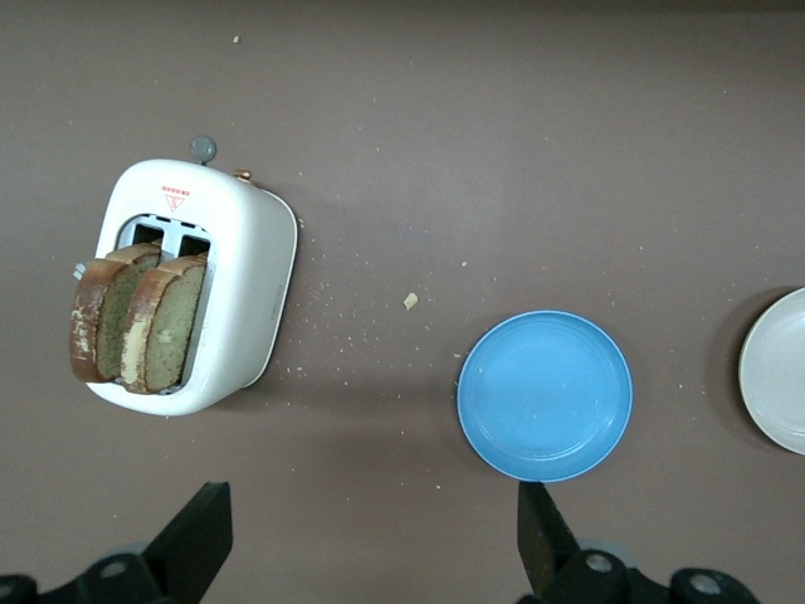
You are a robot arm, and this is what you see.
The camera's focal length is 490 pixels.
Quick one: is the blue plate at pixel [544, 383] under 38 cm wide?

Yes.

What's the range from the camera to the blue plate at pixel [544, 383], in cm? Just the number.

56.7

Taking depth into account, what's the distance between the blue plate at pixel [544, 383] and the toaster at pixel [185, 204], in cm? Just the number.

41.9

